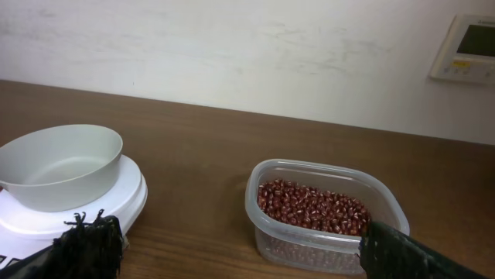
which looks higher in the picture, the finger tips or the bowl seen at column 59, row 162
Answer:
The bowl seen at column 59, row 162.
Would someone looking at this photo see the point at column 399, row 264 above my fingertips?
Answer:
No.
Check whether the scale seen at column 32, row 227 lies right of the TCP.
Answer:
No.
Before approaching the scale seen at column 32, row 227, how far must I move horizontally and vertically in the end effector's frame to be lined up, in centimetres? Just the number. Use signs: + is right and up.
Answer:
(-20.8, -10.8)
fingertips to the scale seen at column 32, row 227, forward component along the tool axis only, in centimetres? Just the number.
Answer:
11.1
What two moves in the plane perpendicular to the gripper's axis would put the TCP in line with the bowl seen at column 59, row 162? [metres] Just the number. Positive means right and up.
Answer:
(-0.236, -0.086)
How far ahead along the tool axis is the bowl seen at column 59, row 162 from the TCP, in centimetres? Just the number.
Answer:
20.0
